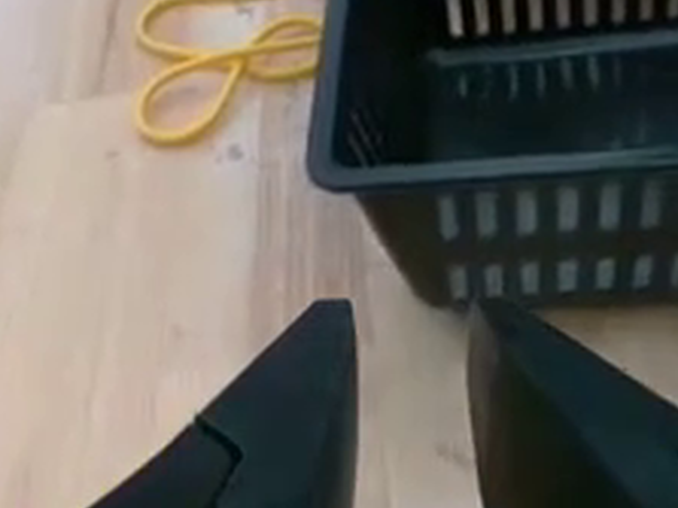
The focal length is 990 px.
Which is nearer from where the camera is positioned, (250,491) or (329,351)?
(250,491)

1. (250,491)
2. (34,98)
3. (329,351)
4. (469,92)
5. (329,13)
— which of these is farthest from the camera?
(34,98)

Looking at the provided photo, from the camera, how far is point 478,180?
0.532 feet

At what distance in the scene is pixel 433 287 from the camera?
0.643 ft

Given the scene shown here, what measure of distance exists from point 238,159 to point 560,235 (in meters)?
0.104

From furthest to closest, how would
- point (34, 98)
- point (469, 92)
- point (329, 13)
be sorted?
1. point (34, 98)
2. point (469, 92)
3. point (329, 13)

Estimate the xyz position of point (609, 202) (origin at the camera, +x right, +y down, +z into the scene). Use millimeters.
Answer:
(45, -9, 166)

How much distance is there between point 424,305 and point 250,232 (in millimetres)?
48

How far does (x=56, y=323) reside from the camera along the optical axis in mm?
227

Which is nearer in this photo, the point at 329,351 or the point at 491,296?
the point at 329,351

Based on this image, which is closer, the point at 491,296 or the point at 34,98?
the point at 491,296

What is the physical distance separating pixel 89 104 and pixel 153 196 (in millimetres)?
48

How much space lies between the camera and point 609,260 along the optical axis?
183 millimetres

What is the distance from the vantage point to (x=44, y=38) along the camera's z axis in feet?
1.015

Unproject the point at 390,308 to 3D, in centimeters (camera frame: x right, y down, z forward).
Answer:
(1.1, 1.1, 21.3)

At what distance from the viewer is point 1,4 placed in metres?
0.327

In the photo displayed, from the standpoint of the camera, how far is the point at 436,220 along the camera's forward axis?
0.174 meters

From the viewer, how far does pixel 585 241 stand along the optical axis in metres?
0.178

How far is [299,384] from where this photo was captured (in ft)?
0.268

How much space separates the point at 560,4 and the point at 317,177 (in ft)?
0.385

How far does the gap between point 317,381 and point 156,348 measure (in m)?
0.141

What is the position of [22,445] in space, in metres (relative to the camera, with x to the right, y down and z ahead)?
(-0.066, 0.040, 0.207)
